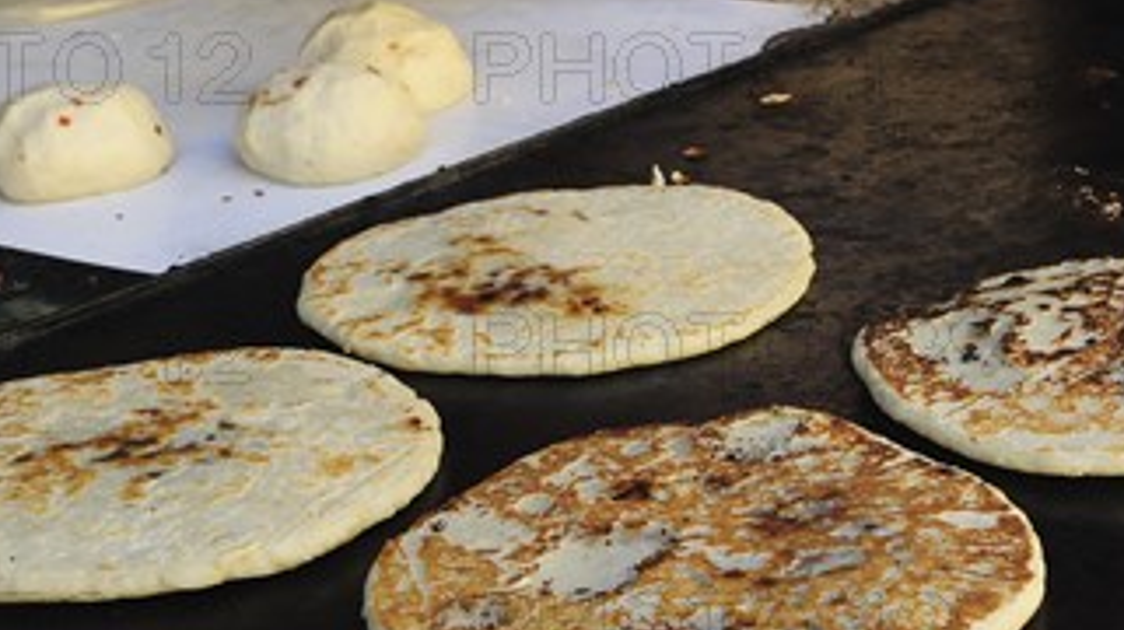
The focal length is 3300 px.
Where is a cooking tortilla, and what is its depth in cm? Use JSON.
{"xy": [702, 589], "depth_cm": 101.9}
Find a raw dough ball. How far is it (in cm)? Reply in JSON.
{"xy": [75, 145], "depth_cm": 136.7}
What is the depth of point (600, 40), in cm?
157.8
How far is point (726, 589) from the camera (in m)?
1.018
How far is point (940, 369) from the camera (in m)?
1.142
